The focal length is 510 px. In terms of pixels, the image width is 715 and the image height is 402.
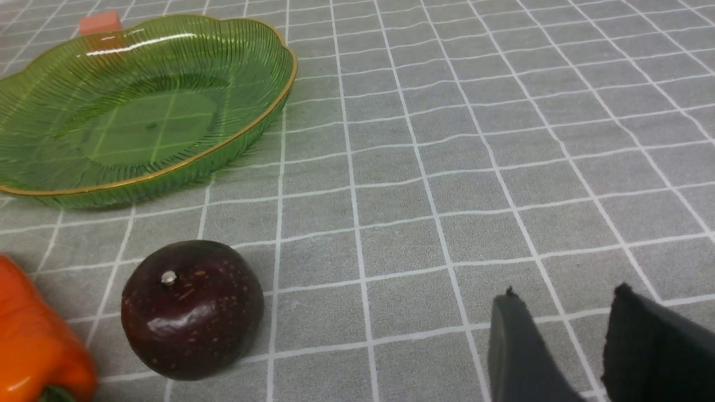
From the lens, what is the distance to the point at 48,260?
1.045 feet

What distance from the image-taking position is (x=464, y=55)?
0.463m

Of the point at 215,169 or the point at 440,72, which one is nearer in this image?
the point at 215,169

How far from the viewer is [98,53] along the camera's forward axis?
44.7 centimetres

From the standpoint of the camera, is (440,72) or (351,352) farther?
(440,72)

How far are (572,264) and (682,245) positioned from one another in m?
0.062

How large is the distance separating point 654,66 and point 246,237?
1.159ft

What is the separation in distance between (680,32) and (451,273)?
34.8 cm

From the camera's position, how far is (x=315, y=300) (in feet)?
0.905

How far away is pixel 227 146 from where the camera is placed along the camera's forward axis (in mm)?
339

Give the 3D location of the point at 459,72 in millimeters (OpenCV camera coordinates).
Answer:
(79, -120, 442)

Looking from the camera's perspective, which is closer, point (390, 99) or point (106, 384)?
point (106, 384)

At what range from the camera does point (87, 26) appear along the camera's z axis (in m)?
0.470

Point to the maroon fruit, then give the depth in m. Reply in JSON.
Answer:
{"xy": [193, 306], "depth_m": 0.222}

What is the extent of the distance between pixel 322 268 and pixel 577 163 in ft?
0.604

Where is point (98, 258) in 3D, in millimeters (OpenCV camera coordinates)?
(-167, 30, 316)

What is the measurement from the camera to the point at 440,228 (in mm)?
307

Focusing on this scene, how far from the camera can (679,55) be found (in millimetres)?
425
